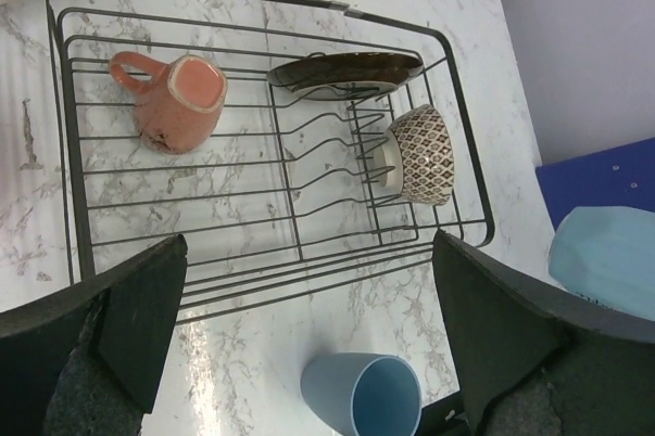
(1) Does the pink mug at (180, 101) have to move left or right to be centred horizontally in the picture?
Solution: Right
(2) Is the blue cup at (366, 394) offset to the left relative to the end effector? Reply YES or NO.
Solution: NO
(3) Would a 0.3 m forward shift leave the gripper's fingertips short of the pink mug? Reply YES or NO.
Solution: NO
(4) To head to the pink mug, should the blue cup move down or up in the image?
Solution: Up
